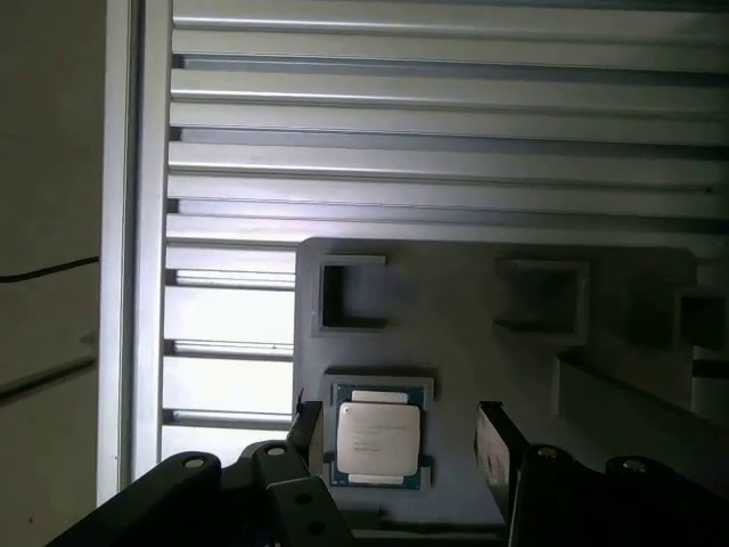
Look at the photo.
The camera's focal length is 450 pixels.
- The surface at (38,301) vs the surface at (305,389), which is nearer the lens?
Options: the surface at (38,301) | the surface at (305,389)
- the surface at (305,389)
- Which sits closer to the camera, the surface at (174,209) or the surface at (197,475), in this frame?
Options: the surface at (197,475) | the surface at (174,209)
- the surface at (197,475)
- what is distance of the cpu at (376,442) to the camera
Options: 13.9 in | 5.9 in | 21.4 in | 9.1 in
- 9.1 in
- Depth reading at the surface at (85,302)?
Options: 65.1 in | 28.6 in | 43.1 in
- 43.1 in
- The surface at (557,253) closer than 17 in to the lens?
Options: Yes | No
- Yes
- Please tell me the depth of the surface at (535,459) as seen from the camera.
Options: 2.7 in | 6.2 in | 1.8 in | 4.1 in
- 4.1 in
- Roughly how far is the cpu at (376,442) from the surface at (85,302) in the actual scene?
Options: 11.0 in | 86.7 in | 43.6 in | 21.9 in
- 43.6 in
